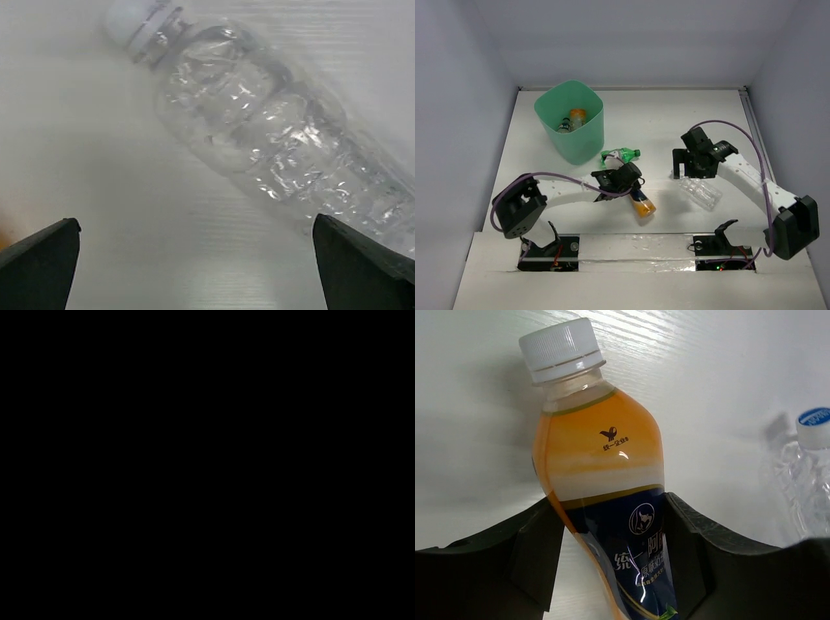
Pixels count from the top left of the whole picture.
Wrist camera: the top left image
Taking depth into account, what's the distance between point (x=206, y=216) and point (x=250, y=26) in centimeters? 12.2 cm
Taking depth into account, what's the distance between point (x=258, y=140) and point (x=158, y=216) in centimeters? 8.3 cm
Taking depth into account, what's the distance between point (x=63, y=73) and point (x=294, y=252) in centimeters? 18.7 cm
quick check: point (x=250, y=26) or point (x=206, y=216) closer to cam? point (x=250, y=26)
